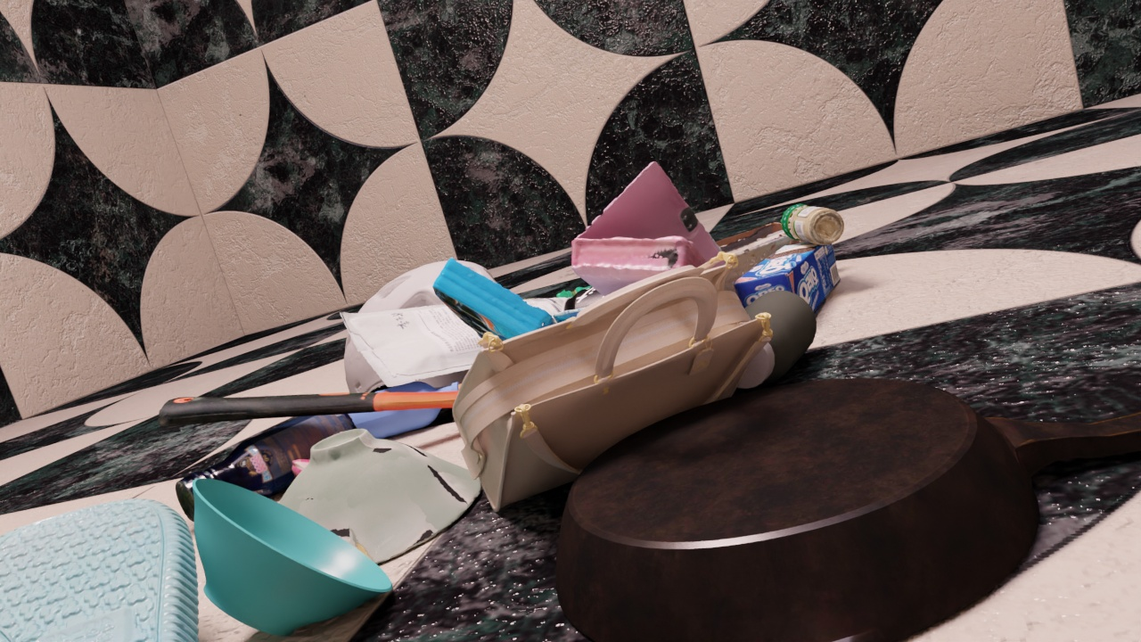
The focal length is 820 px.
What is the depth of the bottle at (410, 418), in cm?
82.9
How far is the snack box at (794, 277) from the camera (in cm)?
86.5
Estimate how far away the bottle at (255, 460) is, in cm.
74.0
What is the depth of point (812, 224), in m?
0.874
